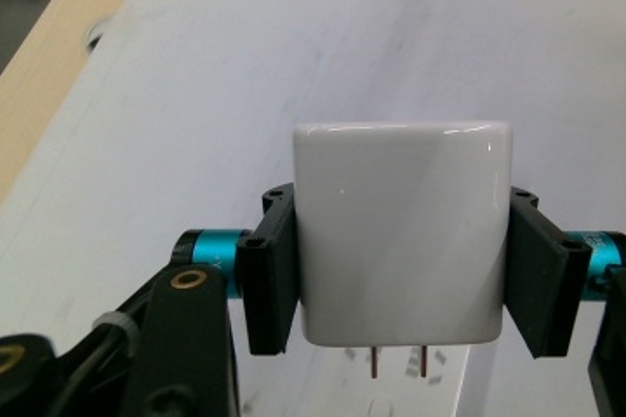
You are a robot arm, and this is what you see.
Q: If I'm looking through this camera, how far away is the white charger?
A: 8.0 cm
Q: How wide is the white charger where the fingers would close on it?
A: 4.5 cm
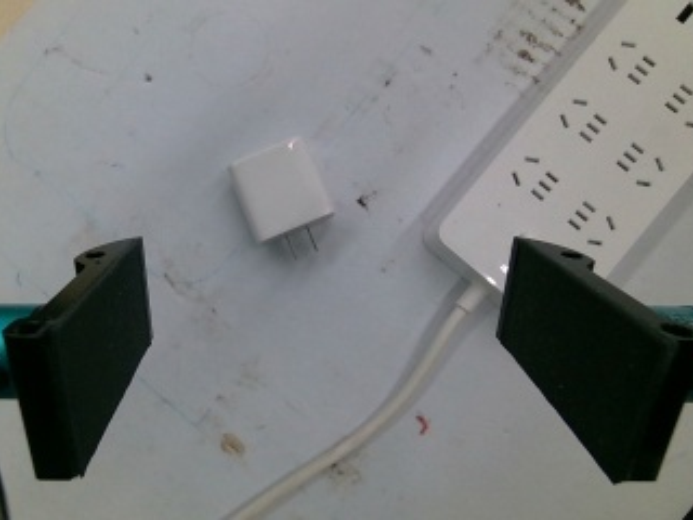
Q: If I'm looking through this camera, how far away is the white power strip?
A: 25.3 cm
Q: How wide is the small white plug adapter at (282, 193) where the fingers would close on it?
A: 4.6 cm
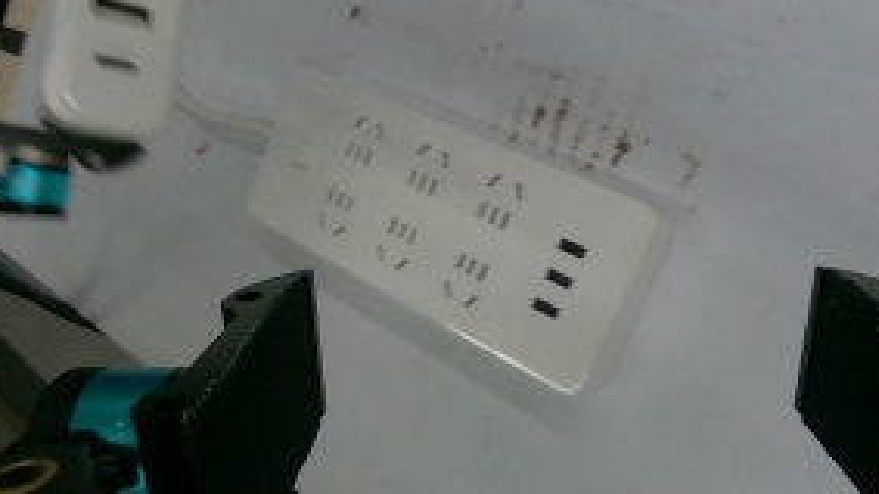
Q: If I'm looking through this camera, how far away is the white power strip at (510, 250)?
A: 29.8 cm
Q: How wide is the white power strip at (510, 250) where the fingers would close on it?
A: 8.8 cm
